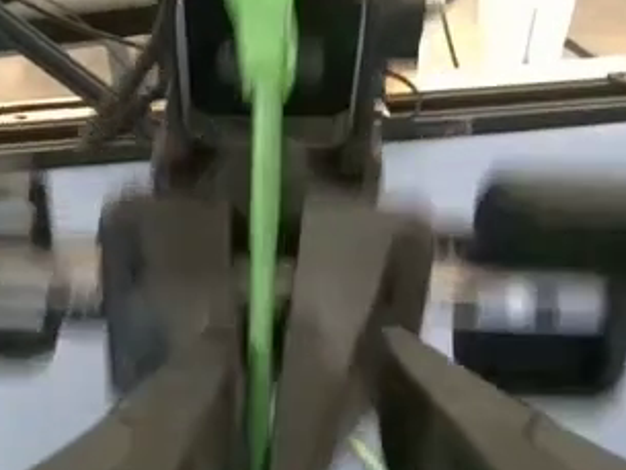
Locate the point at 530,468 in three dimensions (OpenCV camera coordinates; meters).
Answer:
(0.021, 0.022, 0.066)

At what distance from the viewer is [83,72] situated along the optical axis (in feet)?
1.92

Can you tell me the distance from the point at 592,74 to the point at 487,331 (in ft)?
2.14

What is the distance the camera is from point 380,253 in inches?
5.93

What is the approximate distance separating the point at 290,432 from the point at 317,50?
0.309 feet

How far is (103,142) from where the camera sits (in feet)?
2.08

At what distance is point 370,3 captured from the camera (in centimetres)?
16.2

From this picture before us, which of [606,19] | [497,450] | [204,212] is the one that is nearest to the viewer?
[497,450]

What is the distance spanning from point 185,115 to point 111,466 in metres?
0.13

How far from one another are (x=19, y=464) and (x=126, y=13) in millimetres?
787

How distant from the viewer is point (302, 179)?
0.18 meters

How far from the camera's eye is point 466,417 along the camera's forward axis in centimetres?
7.6

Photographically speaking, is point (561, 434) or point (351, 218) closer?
point (561, 434)

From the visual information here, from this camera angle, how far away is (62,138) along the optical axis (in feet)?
2.18

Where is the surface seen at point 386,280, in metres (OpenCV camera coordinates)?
(0.016, 0.010, 0.147)

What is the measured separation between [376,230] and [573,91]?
2.089 ft

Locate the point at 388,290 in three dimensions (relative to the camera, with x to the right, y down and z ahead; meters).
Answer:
(0.016, 0.012, 0.147)

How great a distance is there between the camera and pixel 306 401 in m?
0.12

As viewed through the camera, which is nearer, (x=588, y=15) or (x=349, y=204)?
(x=349, y=204)

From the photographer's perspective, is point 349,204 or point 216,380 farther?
point 349,204

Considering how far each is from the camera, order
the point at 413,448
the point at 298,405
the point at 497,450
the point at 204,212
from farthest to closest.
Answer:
the point at 204,212
the point at 298,405
the point at 413,448
the point at 497,450

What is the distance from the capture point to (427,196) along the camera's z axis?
57.5 centimetres
